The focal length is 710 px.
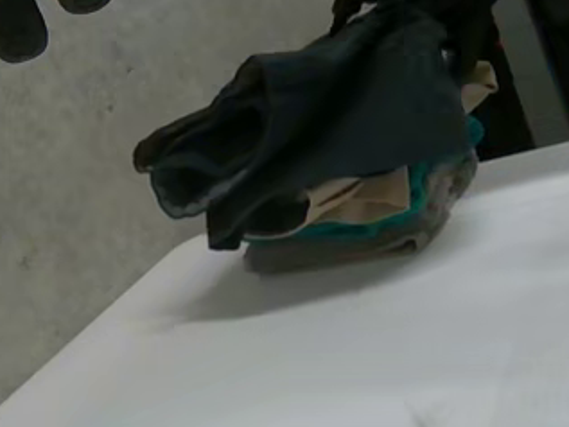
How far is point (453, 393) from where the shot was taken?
42.2cm

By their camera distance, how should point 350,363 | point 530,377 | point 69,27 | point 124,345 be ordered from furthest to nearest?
point 69,27, point 124,345, point 350,363, point 530,377

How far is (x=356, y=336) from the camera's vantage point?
533mm

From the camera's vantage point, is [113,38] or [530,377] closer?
[530,377]

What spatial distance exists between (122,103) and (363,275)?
494 millimetres

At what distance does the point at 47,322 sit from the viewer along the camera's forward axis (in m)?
0.81

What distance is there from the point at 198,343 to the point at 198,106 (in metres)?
0.53

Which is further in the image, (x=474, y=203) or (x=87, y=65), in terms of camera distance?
(x=87, y=65)

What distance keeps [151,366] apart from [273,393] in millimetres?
179

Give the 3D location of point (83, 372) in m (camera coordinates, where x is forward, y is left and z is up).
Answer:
(0.715, 0.203, -0.161)

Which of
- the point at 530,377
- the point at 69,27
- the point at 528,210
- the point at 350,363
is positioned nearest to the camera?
the point at 530,377

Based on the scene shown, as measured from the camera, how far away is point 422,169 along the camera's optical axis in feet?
1.93

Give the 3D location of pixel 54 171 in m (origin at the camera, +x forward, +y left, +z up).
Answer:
(0.855, 0.278, 0.051)

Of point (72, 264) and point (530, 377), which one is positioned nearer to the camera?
point (530, 377)

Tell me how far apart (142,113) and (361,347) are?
0.59 metres

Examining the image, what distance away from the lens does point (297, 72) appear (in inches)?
21.00

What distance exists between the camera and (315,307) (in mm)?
608

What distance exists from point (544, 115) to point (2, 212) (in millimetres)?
1305

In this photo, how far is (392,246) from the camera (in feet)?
2.06

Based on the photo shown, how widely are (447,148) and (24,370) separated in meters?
0.51

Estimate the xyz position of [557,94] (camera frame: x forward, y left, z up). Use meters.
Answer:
(1.629, -0.635, 0.279)

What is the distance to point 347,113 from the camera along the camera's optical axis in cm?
55.4

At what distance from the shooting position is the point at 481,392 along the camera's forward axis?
413mm
